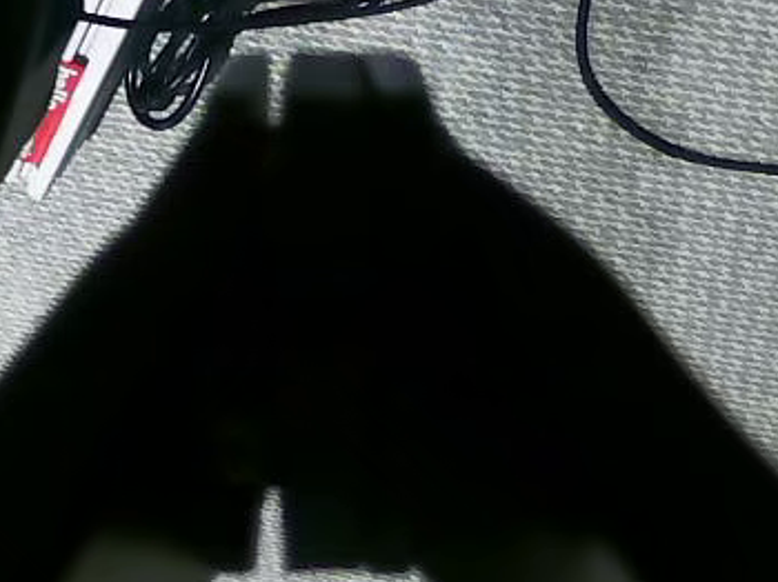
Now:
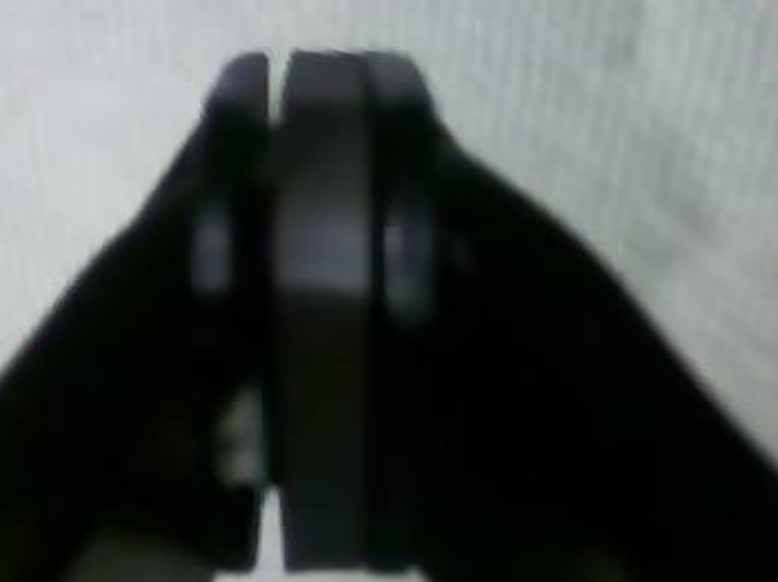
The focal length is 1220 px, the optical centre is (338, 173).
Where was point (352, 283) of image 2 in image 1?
moved
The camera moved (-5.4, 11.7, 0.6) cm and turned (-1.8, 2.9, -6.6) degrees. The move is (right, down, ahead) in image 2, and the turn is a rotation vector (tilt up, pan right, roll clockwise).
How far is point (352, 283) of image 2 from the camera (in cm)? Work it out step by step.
Match in image 1: it moved, so can't triangulate
Estimated depth: about 9.4 cm
